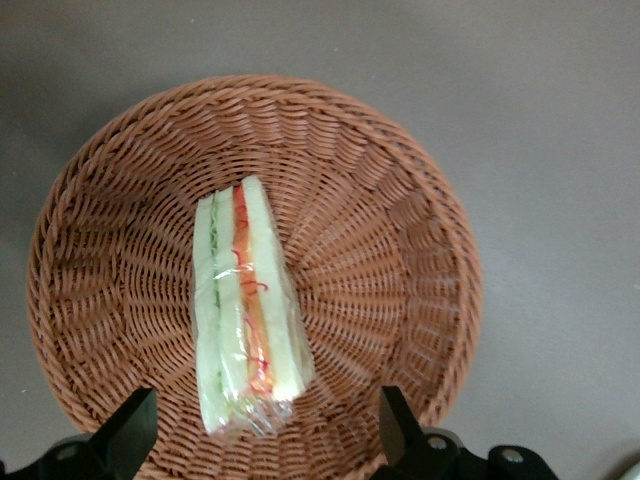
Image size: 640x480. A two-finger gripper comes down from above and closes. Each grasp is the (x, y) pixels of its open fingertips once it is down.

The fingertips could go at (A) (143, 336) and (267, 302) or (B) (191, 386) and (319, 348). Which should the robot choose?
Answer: B

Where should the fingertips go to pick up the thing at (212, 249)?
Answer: [[174, 365], [314, 312]]

